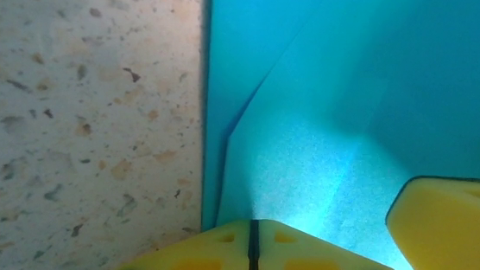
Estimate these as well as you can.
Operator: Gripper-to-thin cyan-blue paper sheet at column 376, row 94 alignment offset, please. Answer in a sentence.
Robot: To face the thin cyan-blue paper sheet at column 376, row 94 head-on, the hand should translate 3.6 cm right and 3.2 cm up.
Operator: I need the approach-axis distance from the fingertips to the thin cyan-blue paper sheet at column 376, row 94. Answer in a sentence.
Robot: In the pointing direction, the distance still to close between the jaws and the thin cyan-blue paper sheet at column 376, row 94 is 2.4 cm.
